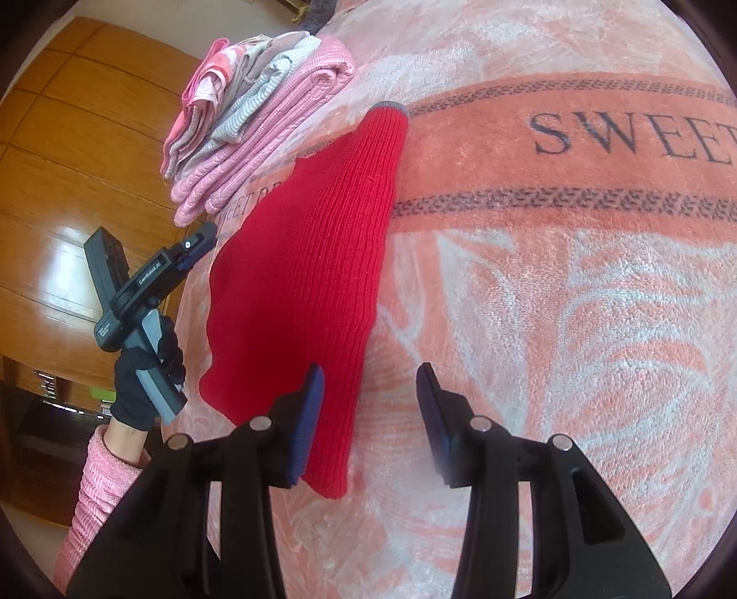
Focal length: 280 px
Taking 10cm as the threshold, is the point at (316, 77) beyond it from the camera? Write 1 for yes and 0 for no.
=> 1
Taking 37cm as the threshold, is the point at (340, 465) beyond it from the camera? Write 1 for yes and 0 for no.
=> 0
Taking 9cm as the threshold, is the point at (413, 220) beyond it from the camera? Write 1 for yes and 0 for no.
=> 1
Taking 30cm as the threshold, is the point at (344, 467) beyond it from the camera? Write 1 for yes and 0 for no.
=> 0
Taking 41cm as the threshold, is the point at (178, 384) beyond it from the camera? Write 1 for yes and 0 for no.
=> 0
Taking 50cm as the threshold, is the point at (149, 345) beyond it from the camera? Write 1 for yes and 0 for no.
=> 0
